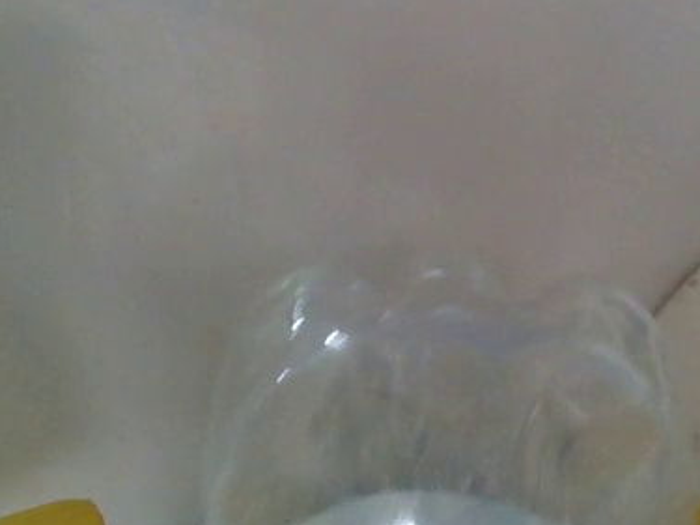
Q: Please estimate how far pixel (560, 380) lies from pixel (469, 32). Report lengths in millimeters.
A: 60 millimetres
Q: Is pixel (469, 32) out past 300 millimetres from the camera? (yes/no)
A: no
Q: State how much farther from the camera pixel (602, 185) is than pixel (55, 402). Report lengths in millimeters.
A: 38 millimetres
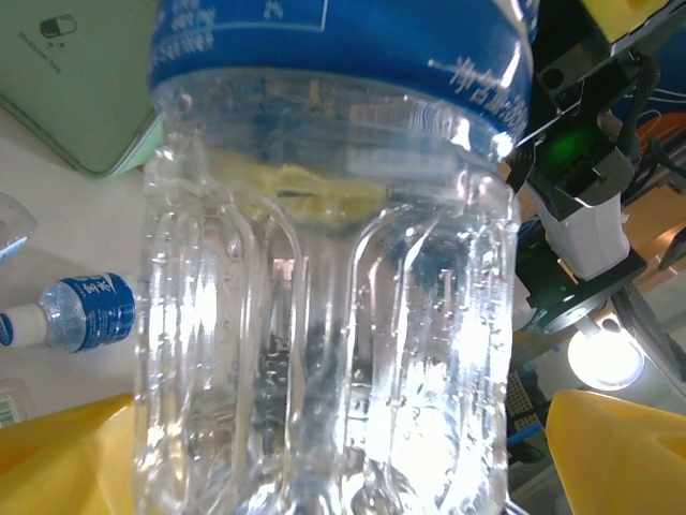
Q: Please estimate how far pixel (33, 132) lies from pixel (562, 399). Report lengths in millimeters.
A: 598 millimetres
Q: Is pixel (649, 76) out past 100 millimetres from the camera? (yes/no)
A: yes
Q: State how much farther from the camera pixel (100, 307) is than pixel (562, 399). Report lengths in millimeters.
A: 256 millimetres
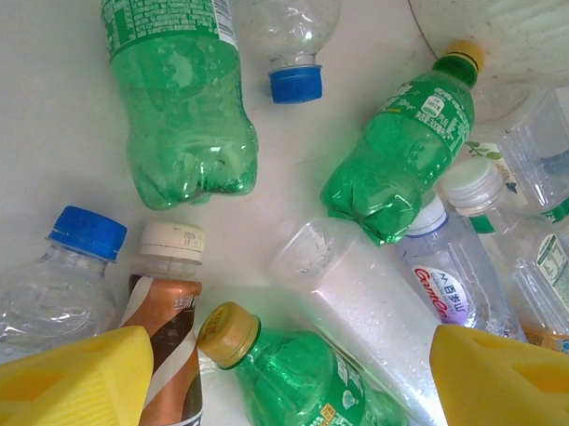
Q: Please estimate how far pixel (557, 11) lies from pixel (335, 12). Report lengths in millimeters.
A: 134 millimetres
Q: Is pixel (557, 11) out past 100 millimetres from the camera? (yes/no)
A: yes
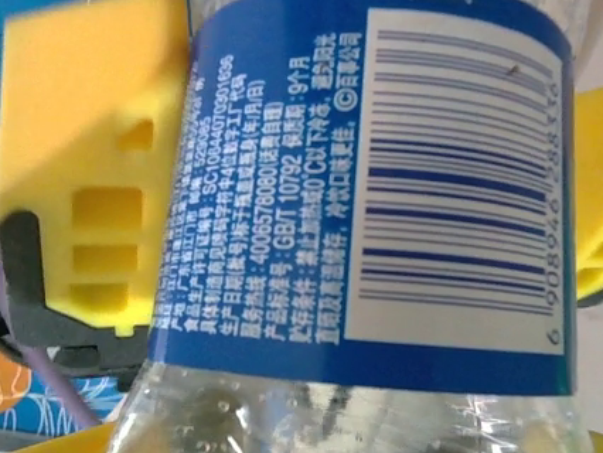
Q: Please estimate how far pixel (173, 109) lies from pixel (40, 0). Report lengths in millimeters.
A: 565 millimetres
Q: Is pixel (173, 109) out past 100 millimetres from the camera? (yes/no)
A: no
